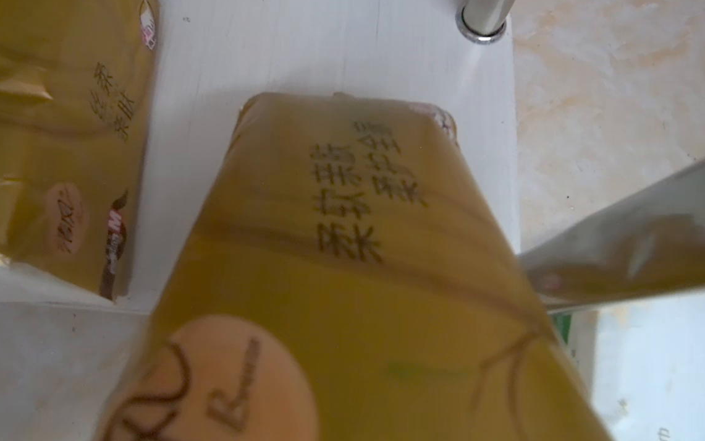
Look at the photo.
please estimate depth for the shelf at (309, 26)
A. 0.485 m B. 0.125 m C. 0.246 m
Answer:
C
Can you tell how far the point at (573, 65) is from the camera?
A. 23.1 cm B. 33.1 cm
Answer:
B
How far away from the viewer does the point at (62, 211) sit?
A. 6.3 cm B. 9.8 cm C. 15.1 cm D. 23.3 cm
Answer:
C
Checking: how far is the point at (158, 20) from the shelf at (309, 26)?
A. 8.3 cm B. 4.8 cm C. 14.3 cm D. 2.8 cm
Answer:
A
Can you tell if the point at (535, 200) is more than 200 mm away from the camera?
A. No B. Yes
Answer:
B
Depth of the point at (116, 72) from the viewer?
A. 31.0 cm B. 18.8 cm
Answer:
B
